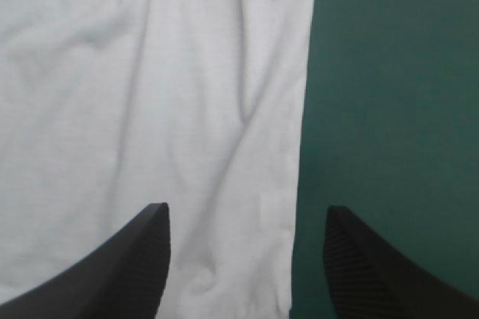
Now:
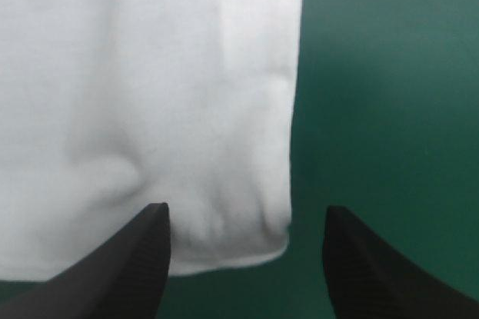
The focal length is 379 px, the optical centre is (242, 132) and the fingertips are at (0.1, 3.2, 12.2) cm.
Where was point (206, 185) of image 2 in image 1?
[247, 286]
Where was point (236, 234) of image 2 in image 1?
[262, 313]
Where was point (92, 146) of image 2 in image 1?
[191, 259]
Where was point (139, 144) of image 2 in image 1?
[216, 259]
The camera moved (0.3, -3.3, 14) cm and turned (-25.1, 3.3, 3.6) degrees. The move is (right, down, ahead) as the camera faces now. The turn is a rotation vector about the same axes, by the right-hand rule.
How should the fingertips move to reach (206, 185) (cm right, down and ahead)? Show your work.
Match in image 1: (247, 286)
Lens distortion: small
With the camera's turn undone = (247, 286) rotated by (25.1, -3.3, -3.6) degrees = (229, 112)
Shift in y = 112 - 185 = -73 px
Pixels from centre = 112 - 132 = -20 px
Depth = (focal length * move down - pixels from centre * move ahead) / shift = (379 * (-3.3) - (-20) * 14) / (-73) = (-1250.7 - (-280)) / (-73) = -970.7 / (-73) = 13.3 cm
Right of the camera = (x - centre x) * depth / focal length = (206 - 242) * 13.3 / 379 = -1.3 cm
Down from the camera = (y - centre y) * depth / focal length = (185 - 132) * 13.3 / 379 = 1.9 cm
From the fingertips = (right, down, depth) - fingertips = (-1.3, 1.9, 13.3) - (0.1, 3.2, 12.2) = (-1.4, -1.3, 1.1) cm
Between the fingers? maybe
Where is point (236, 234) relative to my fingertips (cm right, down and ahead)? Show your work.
Match in image 1: (262, 313)
Lens distortion: small
With the camera's turn undone = (262, 313) rotated by (25.1, -3.3, -3.6) degrees = (244, 134)
Shift in y = 134 - 234 = -100 px
Pixels from centre = 134 - 132 = 2 px
Depth = (focal length * move down - pixels from centre * move ahead) / shift = (379 * (-3.3) - 2 * 14) / (-100) = (-1250.7 - 28) / (-100) = -1278.7 / (-100) = 12.8 cm
Right of the camera = (x - centre x) * depth / focal length = (236 - 242) * 12.8 / 379 = -0.2 cm
Down from the camera = (y - centre y) * depth / focal length = (234 - 132) * 12.8 / 379 = 3.4 cm
From the fingertips = (right, down, depth) - fingertips = (-0.2, 3.4, 12.8) - (0.1, 3.2, 12.2) = (-0.3, 0.2, 0.6) cm
Between the fingers? yes
